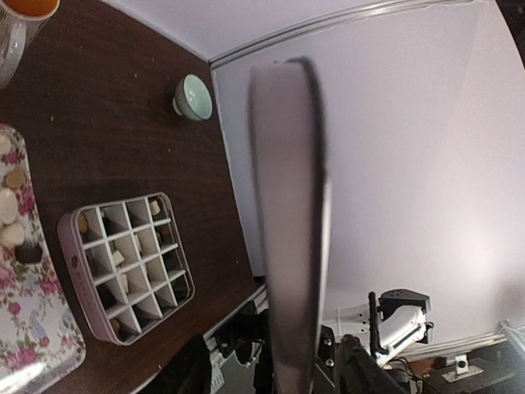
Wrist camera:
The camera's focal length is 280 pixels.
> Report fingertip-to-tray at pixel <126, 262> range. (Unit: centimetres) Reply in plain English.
32.8 cm from the fingertips.
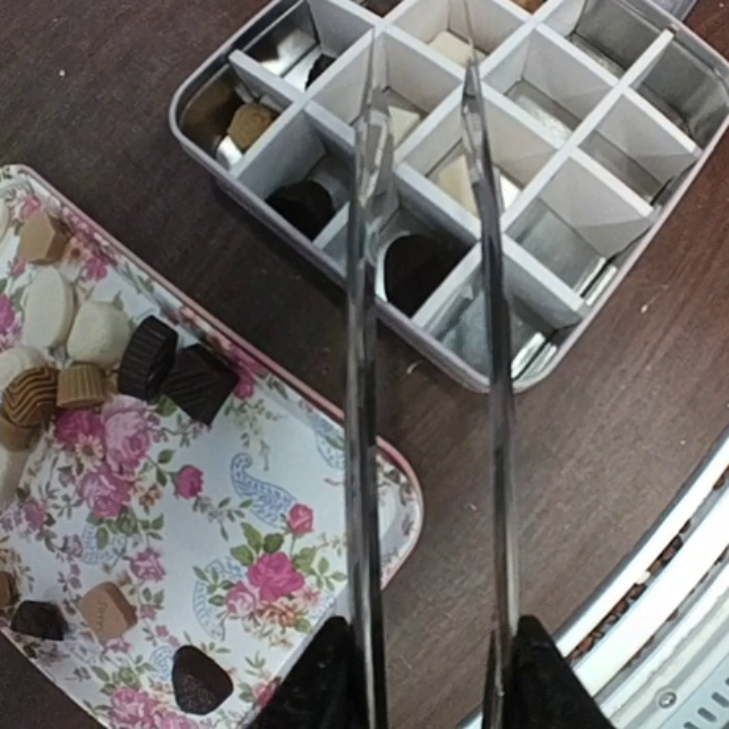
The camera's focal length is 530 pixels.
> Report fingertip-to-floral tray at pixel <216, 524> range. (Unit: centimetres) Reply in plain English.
15.9 cm from the fingertips.
